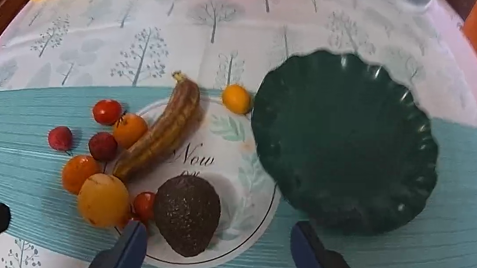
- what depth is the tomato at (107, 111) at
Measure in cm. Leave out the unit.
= 30.2
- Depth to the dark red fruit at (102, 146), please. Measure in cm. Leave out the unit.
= 27.9
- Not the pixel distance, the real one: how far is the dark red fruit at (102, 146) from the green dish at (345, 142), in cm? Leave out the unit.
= 27.5
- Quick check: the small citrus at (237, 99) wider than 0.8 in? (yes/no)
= yes
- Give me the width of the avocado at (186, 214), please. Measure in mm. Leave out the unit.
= 63
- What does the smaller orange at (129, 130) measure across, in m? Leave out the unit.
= 0.038
